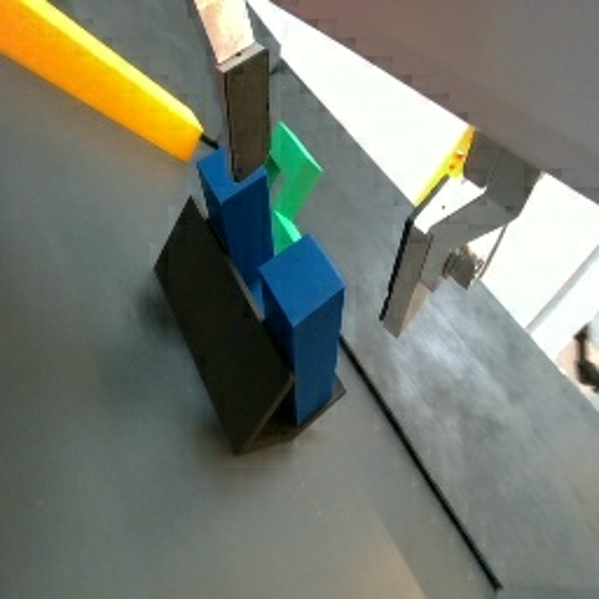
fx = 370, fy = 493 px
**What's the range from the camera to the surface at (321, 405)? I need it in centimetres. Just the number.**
25.2

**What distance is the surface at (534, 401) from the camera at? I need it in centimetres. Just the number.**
40.0

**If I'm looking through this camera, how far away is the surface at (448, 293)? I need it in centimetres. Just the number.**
46.0

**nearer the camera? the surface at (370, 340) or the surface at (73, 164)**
surface at (73, 164)

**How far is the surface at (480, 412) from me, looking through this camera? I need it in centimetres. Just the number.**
39.1

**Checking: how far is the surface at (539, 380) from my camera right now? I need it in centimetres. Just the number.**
41.2

